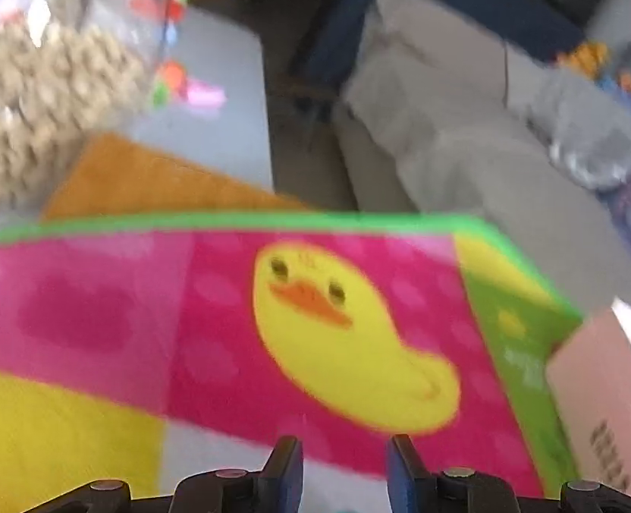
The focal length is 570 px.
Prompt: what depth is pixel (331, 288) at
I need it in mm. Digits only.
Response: 306

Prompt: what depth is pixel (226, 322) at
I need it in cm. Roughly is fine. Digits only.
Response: 24

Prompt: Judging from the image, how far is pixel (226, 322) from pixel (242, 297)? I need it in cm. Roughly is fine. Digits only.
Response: 2

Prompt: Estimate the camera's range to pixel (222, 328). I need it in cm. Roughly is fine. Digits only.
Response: 24

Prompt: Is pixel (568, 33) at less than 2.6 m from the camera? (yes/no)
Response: yes

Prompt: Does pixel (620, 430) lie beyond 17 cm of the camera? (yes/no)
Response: yes

